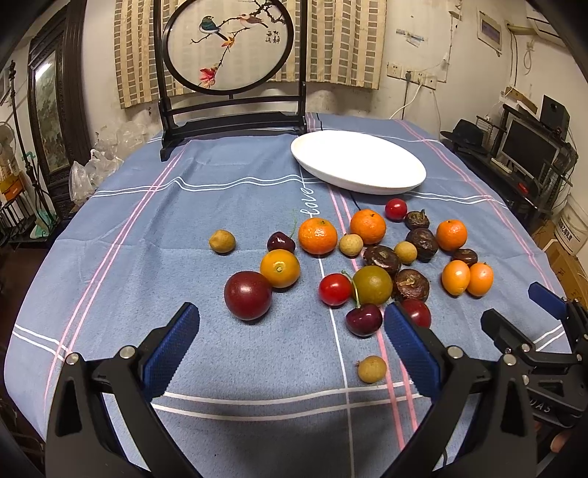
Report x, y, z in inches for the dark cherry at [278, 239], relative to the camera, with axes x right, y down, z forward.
(-0.5, -0.1, 9.1)
